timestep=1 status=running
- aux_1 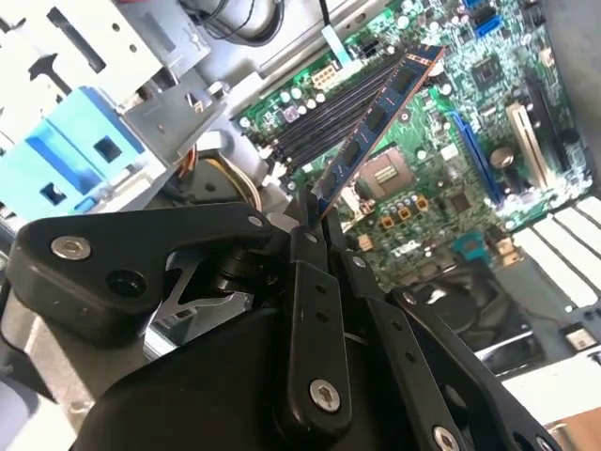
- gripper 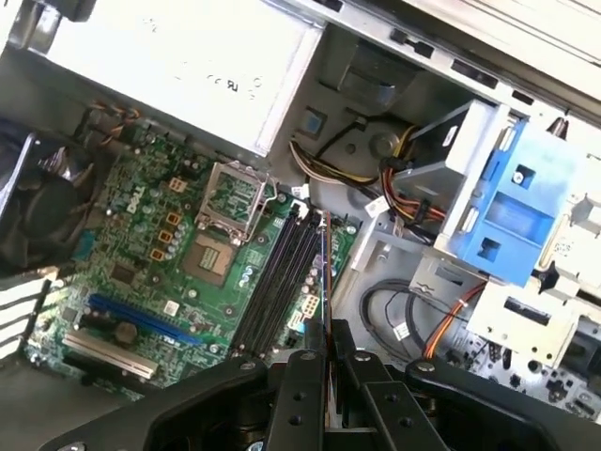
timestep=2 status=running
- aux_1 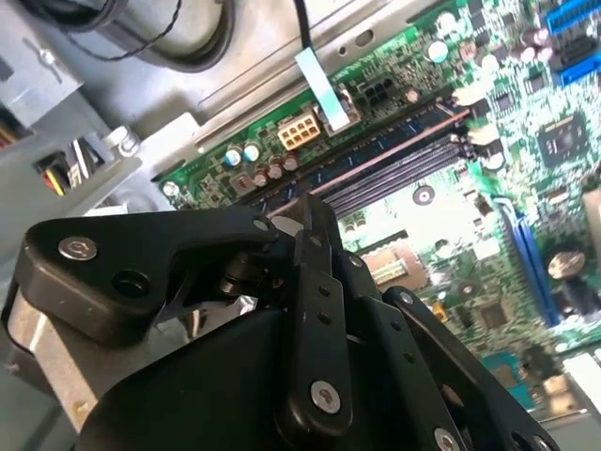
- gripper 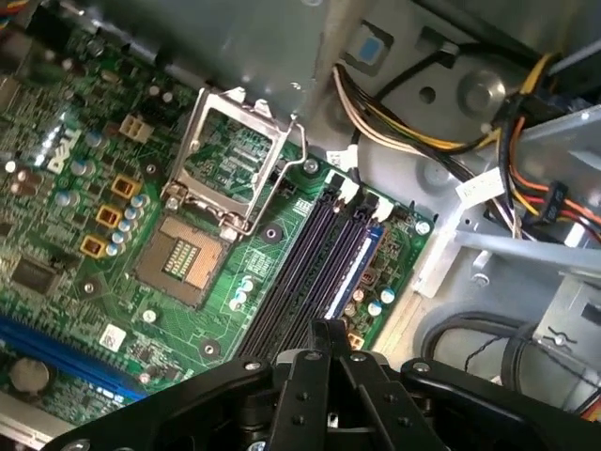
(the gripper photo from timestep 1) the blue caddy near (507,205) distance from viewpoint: 20.6 centimeters.
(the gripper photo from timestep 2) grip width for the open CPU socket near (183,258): 4.1 centimeters.
